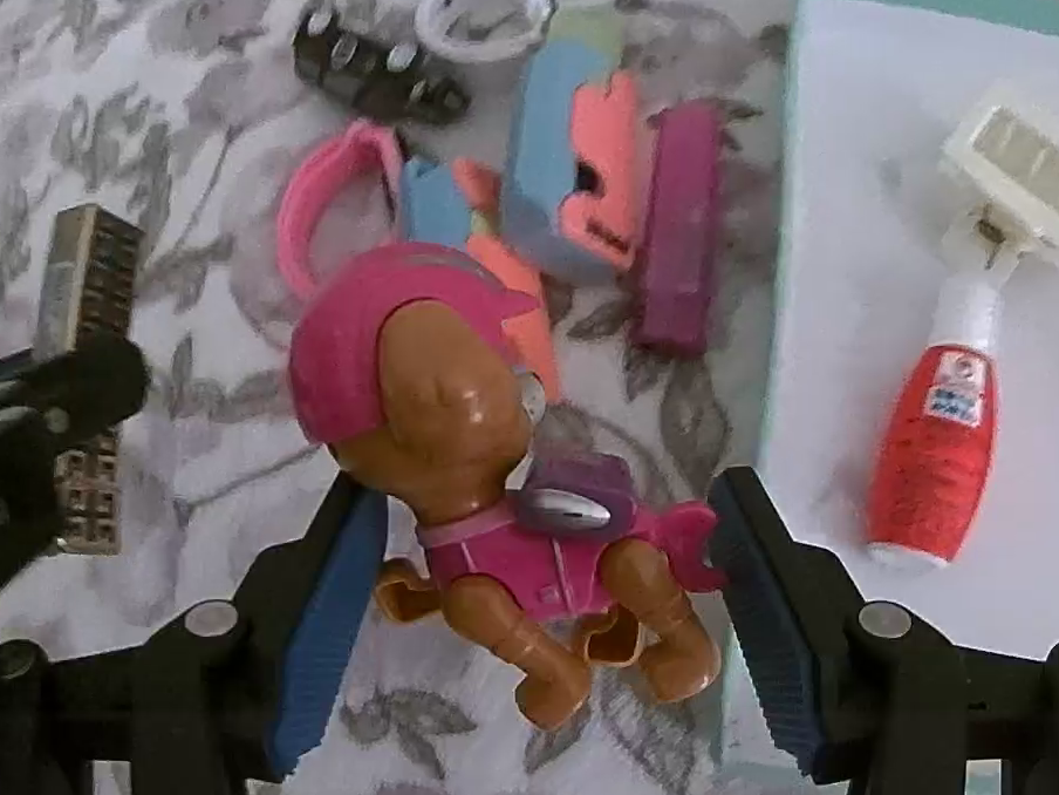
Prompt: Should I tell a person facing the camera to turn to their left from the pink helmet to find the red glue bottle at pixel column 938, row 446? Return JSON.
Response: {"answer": "yes"}

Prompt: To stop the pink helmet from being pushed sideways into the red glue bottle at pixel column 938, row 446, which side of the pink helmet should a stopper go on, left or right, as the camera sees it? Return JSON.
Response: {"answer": "right"}

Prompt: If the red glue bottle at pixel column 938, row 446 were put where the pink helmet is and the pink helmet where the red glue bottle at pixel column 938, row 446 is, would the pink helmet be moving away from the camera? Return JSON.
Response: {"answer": "yes"}

